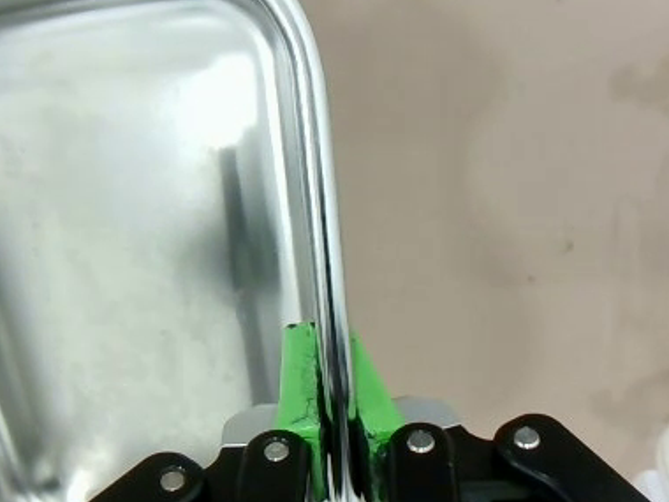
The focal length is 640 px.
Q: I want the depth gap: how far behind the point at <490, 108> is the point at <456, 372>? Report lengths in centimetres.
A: approximately 4.5 cm
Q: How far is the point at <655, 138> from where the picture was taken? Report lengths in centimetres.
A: approximately 29.0 cm
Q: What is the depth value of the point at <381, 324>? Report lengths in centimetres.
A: approximately 32.4 cm
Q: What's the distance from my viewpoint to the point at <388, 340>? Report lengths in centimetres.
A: approximately 32.6 cm
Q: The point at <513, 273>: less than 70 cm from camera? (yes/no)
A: yes
